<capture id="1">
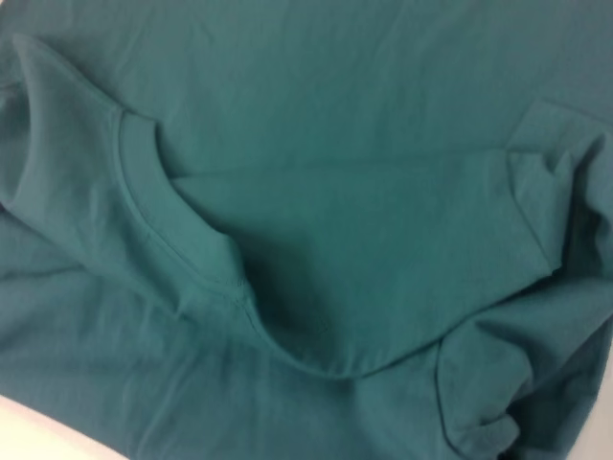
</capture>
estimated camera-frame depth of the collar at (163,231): 350 millimeters
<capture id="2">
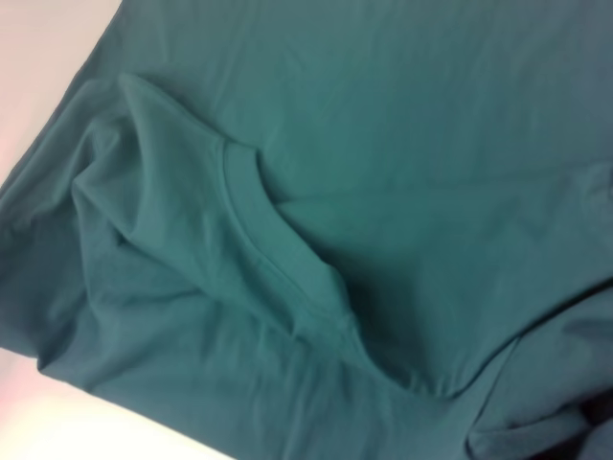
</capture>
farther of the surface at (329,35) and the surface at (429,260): the surface at (329,35)
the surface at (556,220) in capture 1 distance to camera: 261 millimeters
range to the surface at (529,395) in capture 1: 259 millimeters
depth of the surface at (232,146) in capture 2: 419 millimeters
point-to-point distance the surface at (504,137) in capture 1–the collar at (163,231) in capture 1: 200 millimeters
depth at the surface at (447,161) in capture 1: 293 millimeters
